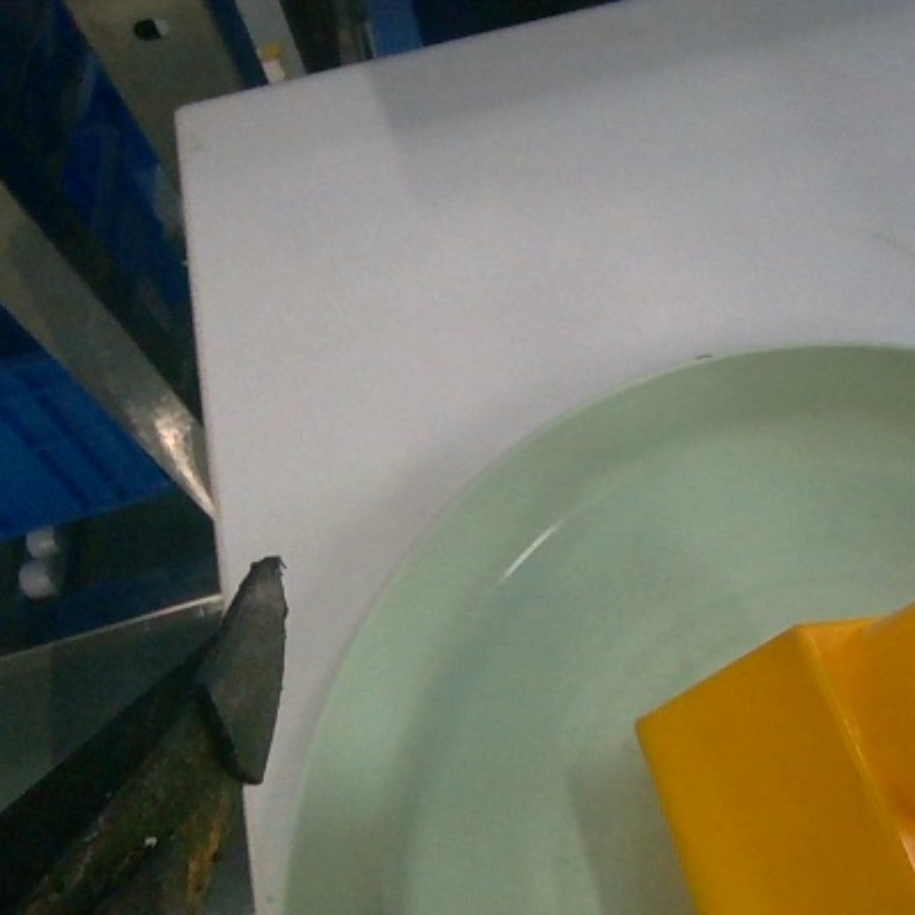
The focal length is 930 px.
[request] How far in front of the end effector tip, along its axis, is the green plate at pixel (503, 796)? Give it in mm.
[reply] 30
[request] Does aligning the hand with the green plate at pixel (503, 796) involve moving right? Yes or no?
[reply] No.
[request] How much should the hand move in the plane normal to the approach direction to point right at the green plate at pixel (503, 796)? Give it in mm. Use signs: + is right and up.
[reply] [-19, -59]
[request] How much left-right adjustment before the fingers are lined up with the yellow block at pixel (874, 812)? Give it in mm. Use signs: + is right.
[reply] 28
